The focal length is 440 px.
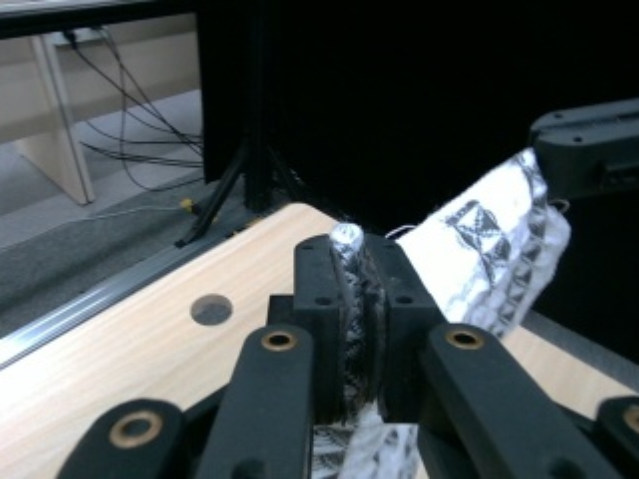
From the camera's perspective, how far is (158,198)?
1.69 m

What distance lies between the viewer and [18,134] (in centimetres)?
133.7

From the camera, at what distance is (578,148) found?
0.14 metres

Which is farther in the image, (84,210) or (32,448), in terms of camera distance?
(84,210)

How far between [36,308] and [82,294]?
0.440 ft

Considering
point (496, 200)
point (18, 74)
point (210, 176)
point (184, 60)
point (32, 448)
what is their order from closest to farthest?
point (496, 200) → point (32, 448) → point (18, 74) → point (210, 176) → point (184, 60)

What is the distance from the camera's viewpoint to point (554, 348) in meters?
0.52

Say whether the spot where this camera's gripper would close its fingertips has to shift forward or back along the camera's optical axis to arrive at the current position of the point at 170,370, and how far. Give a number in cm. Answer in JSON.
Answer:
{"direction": "forward", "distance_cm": 32.8}

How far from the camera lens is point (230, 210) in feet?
5.39

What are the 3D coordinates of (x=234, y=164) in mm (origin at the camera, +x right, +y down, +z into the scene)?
(-294, -258, 1491)

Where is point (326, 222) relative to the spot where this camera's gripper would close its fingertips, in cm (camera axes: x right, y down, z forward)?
(0.3, -3.3, 54.9)

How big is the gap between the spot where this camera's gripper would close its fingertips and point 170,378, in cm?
38.2

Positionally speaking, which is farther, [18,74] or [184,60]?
[184,60]

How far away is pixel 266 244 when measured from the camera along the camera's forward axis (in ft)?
2.00

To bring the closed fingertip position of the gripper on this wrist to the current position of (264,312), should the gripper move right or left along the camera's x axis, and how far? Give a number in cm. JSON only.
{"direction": "left", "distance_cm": 7.3}

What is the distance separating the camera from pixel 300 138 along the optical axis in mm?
1448

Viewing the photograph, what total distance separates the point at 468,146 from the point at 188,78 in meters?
1.17

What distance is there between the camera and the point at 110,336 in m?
0.47

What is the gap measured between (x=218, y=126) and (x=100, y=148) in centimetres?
78.7

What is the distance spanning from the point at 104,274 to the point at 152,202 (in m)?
0.39

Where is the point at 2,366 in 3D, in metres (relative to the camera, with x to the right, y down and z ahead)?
(-0.796, 0.319, 1.062)

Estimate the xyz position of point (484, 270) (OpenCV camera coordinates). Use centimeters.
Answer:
(5.3, 1.0, 14.2)

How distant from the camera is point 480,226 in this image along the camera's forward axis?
0.471 feet

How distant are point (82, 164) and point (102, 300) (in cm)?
56.4

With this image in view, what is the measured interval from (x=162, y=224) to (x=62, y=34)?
669 millimetres

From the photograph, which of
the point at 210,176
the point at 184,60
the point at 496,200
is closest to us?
the point at 496,200

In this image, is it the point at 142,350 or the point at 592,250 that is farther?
the point at 592,250
